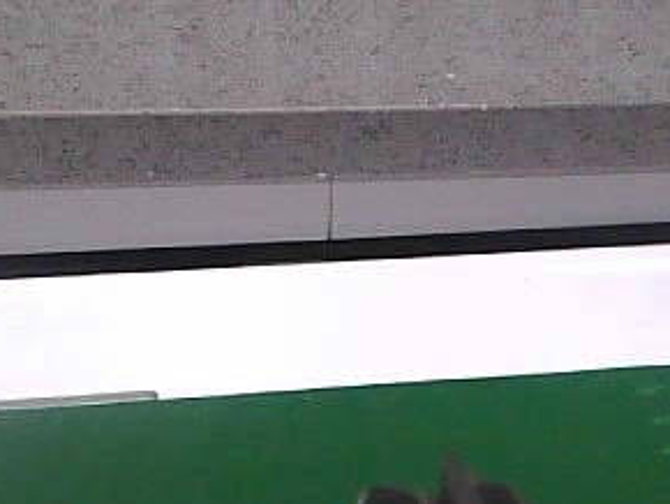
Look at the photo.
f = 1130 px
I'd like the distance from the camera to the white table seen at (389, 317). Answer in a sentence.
Its depth is about 57.6 cm.
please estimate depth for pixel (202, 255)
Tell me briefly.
Roughly 61.0 cm from the viewpoint.
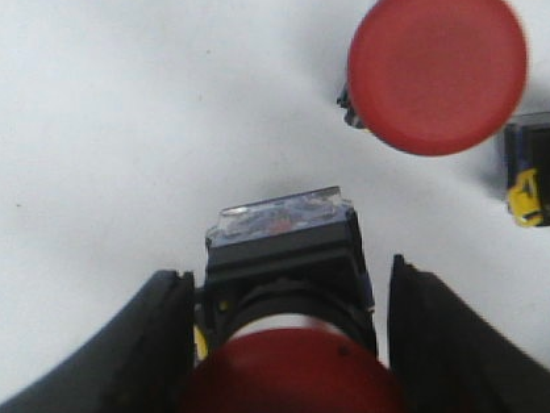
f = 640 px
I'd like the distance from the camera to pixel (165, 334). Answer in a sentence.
Its depth is about 10.4 cm.
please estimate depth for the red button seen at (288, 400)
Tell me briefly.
Roughly 9.9 cm from the viewpoint.
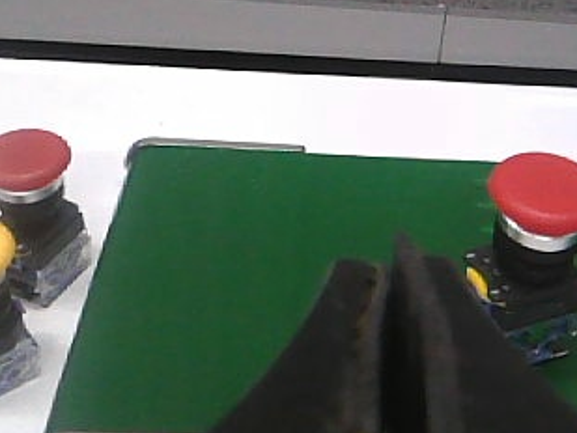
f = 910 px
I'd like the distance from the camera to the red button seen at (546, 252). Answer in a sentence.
Its depth is about 30.3 cm.
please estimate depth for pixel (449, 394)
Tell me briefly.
Roughly 8.4 cm from the viewpoint.
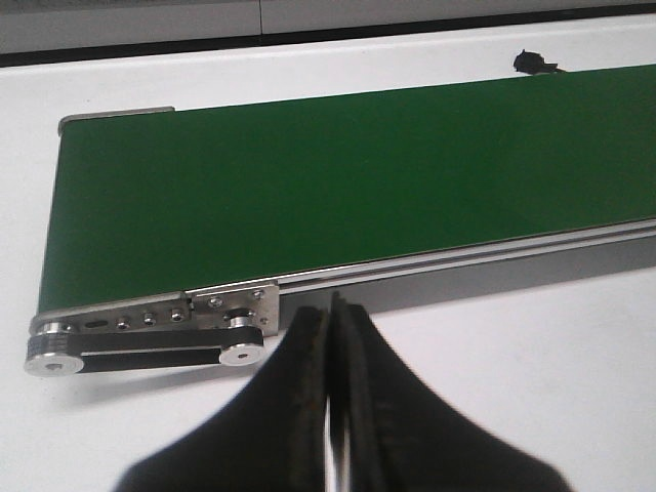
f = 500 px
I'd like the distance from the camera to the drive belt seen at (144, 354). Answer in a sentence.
Its depth is about 28.2 cm.
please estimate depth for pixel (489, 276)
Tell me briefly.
Roughly 36.4 cm from the viewpoint.
